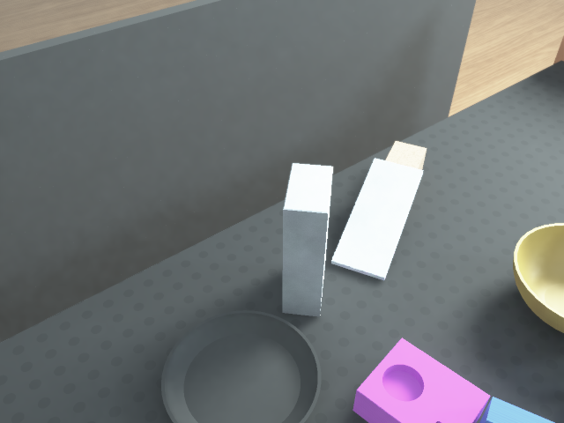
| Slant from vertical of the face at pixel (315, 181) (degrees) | 90 |
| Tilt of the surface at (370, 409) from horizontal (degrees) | 90 |
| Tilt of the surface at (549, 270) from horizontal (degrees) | 36 |
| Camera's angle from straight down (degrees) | 48 |
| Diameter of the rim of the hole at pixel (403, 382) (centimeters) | 3 |
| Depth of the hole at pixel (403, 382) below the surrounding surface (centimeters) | 1 |
